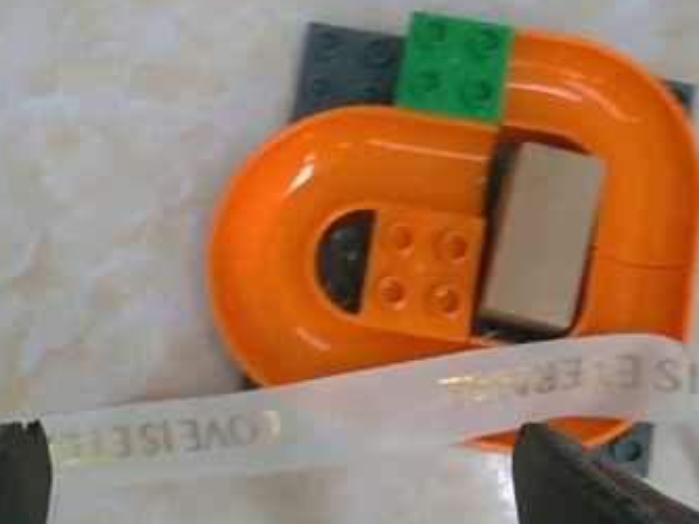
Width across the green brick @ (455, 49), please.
About 0.031 meters across.
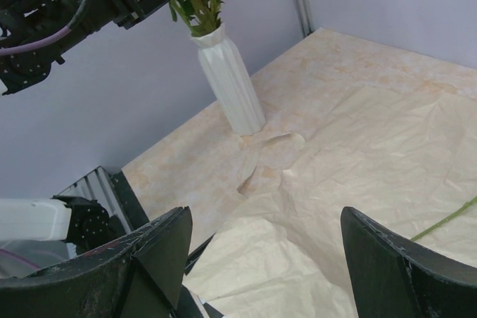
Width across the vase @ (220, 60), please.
About 0.077 meters across.
